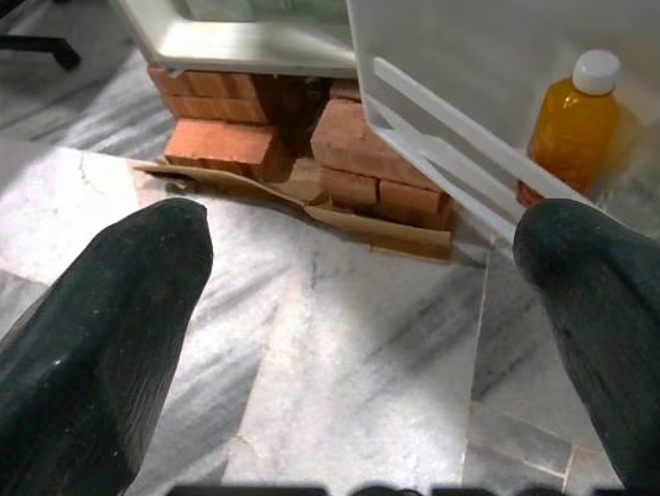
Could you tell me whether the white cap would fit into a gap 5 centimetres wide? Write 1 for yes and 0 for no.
1
